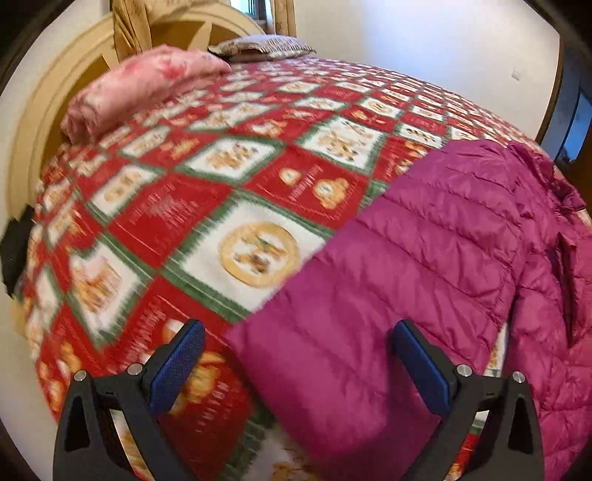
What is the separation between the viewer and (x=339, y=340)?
105 millimetres

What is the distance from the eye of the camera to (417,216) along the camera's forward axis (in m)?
0.165

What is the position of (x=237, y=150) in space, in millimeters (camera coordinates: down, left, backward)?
(-118, 68, -232)

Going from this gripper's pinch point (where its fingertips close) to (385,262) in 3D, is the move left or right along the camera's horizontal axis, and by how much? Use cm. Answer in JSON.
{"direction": "right", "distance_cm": 5.7}

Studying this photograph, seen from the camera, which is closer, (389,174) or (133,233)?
(133,233)

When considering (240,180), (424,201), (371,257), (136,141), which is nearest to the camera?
(371,257)

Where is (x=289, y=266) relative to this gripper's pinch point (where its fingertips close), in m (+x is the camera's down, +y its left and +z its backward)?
(-0.027, 0.005, -0.016)

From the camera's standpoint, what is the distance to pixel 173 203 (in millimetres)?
176

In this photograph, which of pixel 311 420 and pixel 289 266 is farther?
pixel 289 266

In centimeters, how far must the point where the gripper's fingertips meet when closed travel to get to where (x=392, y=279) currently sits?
6.2

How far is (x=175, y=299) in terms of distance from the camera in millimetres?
126

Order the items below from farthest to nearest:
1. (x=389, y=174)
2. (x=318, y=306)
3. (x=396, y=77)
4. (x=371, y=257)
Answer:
(x=396, y=77) > (x=389, y=174) > (x=371, y=257) > (x=318, y=306)

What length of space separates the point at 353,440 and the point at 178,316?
0.117 metres

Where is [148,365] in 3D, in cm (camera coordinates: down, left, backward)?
(4.1, 5.5, -6.4)

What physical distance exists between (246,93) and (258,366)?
531 mm

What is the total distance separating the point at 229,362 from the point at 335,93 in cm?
52.6

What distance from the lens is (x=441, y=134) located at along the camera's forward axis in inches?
12.73

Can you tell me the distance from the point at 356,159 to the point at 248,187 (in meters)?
0.127

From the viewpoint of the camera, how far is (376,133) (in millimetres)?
292

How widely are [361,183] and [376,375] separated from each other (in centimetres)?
17.3

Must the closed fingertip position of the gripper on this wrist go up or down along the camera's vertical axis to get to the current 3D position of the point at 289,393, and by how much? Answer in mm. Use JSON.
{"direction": "down", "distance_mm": 28}

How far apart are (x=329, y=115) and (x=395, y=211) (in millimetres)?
245

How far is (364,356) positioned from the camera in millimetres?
101

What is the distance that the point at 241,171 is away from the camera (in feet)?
0.671

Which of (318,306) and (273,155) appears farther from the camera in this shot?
(273,155)

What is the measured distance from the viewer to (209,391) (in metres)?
0.098

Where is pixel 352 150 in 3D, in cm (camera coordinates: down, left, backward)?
(-12.6, -6.6, -24.9)
